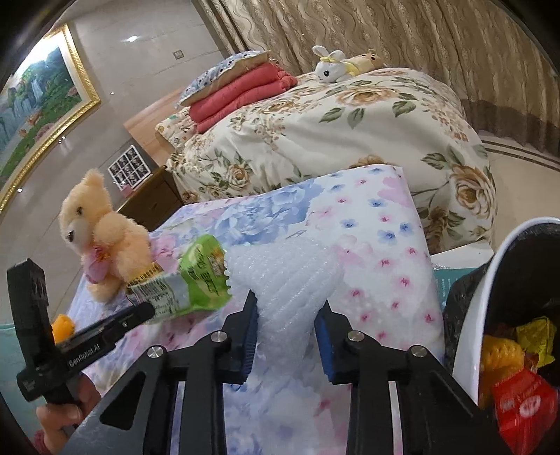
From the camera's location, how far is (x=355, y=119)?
1.529 ft

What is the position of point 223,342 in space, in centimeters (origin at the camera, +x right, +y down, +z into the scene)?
(-2.4, 4.0, 7.5)

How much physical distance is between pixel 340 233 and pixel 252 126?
0.662 meters

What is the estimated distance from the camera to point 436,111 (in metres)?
0.345

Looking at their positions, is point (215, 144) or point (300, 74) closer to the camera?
point (215, 144)

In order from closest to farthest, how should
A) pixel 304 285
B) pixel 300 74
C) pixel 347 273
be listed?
pixel 304 285, pixel 347 273, pixel 300 74

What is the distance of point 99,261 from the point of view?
0.237 meters

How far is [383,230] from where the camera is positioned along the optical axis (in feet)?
0.564

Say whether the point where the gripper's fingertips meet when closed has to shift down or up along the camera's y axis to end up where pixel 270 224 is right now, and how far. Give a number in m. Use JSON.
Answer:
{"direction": "up", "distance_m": 0.054}

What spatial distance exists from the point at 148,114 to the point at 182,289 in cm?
155.2

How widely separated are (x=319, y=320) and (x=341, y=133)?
0.540 metres

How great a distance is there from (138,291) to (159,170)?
3.844 ft

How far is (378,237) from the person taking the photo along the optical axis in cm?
16.9

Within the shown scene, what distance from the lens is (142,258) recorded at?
0.908ft

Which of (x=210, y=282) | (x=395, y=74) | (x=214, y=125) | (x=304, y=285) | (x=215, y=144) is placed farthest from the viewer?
(x=214, y=125)

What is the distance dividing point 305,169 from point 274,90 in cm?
57.8

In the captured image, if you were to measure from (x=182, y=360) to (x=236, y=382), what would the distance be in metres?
0.023

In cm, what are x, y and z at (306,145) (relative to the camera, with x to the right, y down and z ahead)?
(6.2, -28.0, 59.3)

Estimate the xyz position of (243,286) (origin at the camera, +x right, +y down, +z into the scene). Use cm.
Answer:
(-2.5, 2.9, 12.9)

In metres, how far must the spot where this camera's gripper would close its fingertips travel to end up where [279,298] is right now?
0.016

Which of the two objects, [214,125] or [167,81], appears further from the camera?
[167,81]

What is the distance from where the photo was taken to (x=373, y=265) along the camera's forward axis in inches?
6.06

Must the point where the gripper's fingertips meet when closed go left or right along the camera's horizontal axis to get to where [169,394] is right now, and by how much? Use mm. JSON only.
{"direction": "left", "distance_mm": 43}

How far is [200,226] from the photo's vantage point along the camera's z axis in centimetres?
30.9

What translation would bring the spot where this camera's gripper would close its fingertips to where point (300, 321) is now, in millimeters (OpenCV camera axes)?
(7, 7, -20)

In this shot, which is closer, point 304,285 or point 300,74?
point 304,285

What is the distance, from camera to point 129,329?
151mm
